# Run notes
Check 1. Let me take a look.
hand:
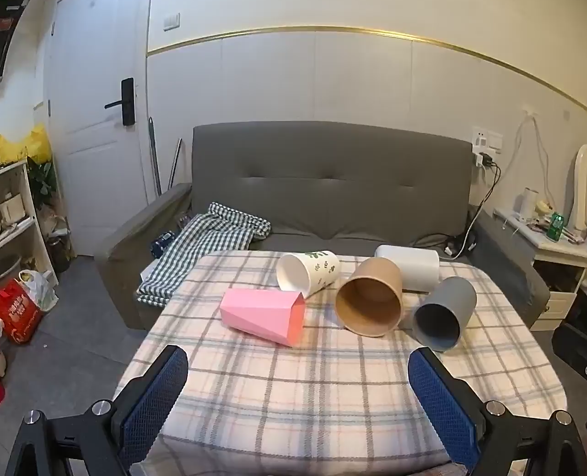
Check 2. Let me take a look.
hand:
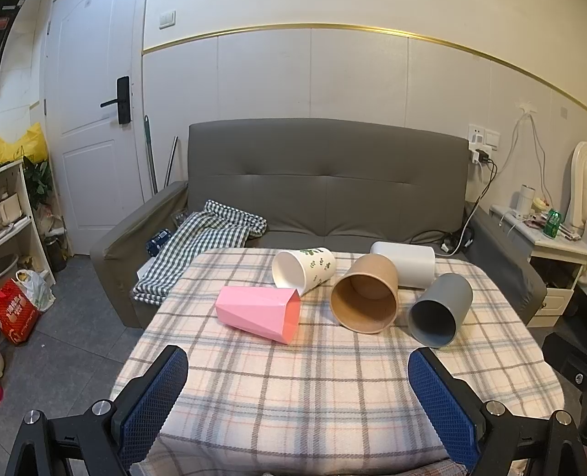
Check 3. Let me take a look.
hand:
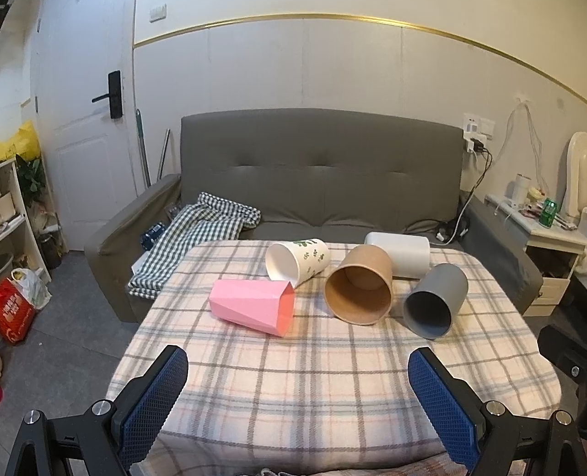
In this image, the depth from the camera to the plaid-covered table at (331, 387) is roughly 26 centimeters.
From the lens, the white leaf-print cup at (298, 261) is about 38 centimeters away.
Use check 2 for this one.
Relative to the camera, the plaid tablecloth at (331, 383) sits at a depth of 27 centimeters.
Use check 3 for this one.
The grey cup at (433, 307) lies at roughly 35 centimeters from the camera.
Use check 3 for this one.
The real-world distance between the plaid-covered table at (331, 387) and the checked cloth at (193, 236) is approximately 74 centimeters.
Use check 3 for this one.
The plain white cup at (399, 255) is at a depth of 41 centimeters.
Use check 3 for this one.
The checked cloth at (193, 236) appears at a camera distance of 89 centimeters.
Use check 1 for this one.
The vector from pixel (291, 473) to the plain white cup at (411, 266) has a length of 33 centimeters.
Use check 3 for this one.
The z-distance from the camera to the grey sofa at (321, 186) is 106 centimeters.
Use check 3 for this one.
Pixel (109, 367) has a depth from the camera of 80 centimeters.
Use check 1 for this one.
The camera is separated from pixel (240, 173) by 110 centimeters.
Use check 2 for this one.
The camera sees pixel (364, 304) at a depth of 39 centimeters.
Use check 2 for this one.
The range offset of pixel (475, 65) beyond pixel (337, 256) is 32 centimeters.
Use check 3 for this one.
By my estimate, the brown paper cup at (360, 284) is 39 centimeters from the camera.
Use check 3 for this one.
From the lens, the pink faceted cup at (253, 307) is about 31 centimeters away.
